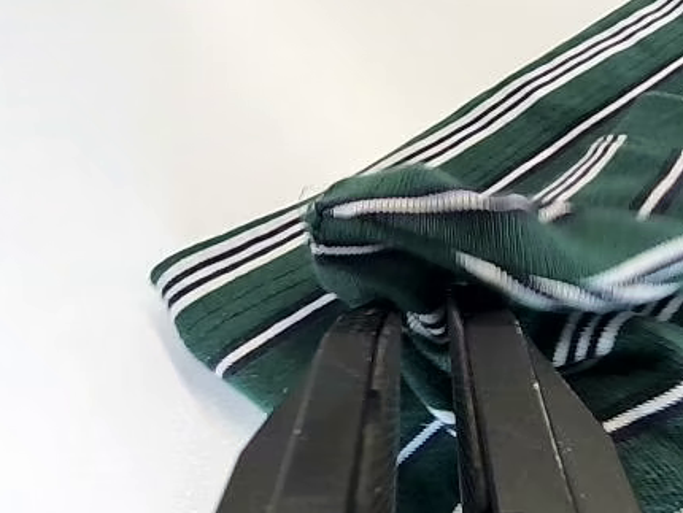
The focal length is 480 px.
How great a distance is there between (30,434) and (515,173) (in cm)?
14.8

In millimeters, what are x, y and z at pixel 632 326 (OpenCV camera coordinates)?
(62, 15, 96)

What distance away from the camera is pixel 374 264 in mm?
88

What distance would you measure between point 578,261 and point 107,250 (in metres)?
0.126

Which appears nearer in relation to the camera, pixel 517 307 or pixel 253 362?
pixel 517 307

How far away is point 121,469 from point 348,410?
0.084 meters

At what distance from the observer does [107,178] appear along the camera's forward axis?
0.157 m

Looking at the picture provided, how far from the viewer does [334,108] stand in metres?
0.168

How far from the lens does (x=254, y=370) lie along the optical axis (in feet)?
0.381

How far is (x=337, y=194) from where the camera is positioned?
88 mm

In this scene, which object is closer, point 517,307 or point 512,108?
point 517,307

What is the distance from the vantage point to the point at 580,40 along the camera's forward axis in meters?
0.179

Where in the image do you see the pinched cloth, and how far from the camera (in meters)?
[407, 235], 0.081 meters

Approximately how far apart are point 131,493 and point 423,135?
0.132m

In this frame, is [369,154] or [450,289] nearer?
[450,289]

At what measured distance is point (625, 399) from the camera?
3.65 inches

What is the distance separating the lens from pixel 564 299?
82mm

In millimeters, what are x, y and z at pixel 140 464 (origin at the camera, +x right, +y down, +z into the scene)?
(-49, 51, 120)
